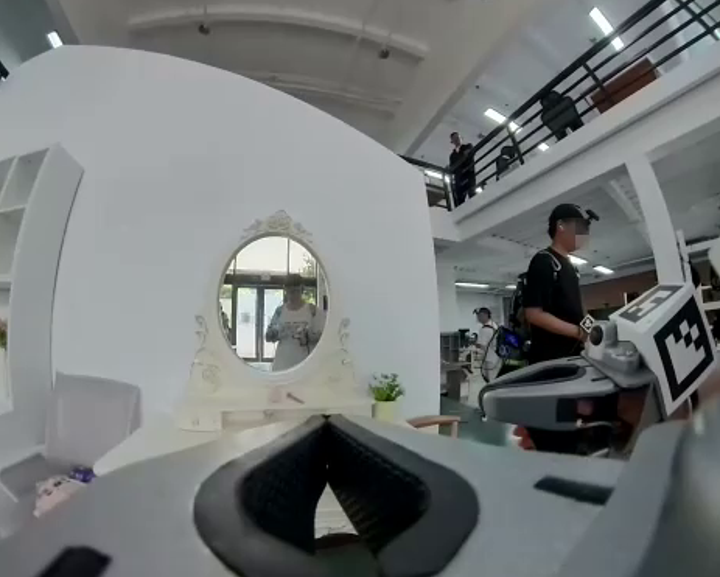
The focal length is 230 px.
Depth reading at the spot at 417,139? In metres, please. Just the number. Answer: 4.49
How far away from the viewer does the spot at 476,246 sit? In metres, please. Just the number. Answer: 3.93
I want to know how far the spot at 447,210 is from the camera. In metres, please. Just the number. Answer: 3.70
What depth does the camera see the spot at 109,226 at? In metres, please. Just the number. Answer: 0.70
At what distance from the camera does the spot at 131,118 appear? In metres, please. Just the number. Answer: 0.78
Would you say the spot at 471,129 lies more than 3 m from where the camera is? True or false? Answer: true
What's the distance to the spot at 394,108 from the camera position? In metres, please. Just the number. Answer: 4.76
